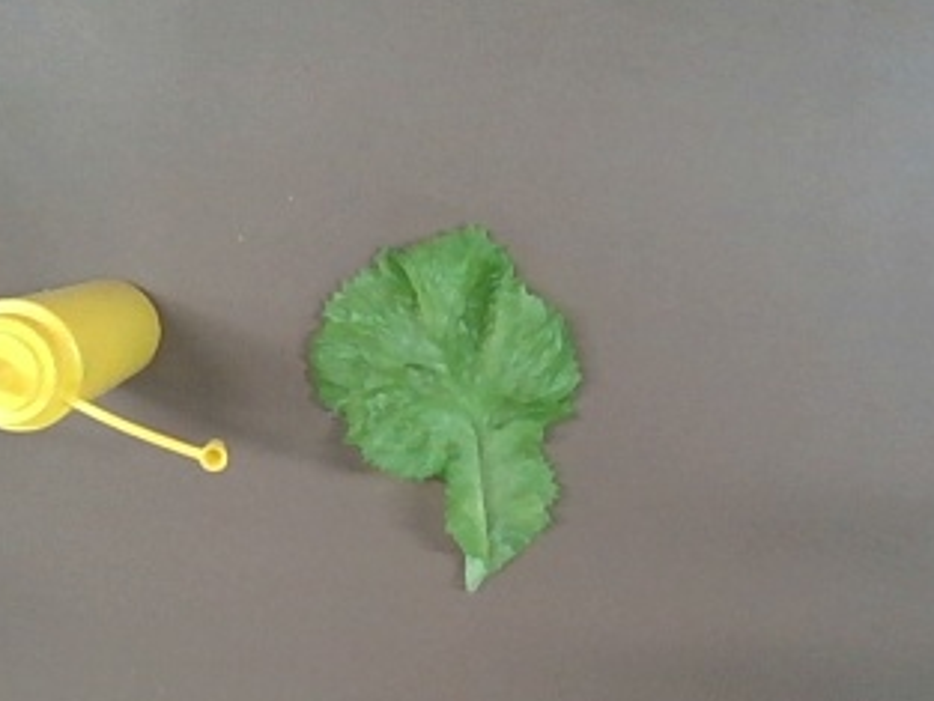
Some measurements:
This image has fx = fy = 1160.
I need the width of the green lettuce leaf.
around 11 cm

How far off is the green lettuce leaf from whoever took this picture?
around 53 cm

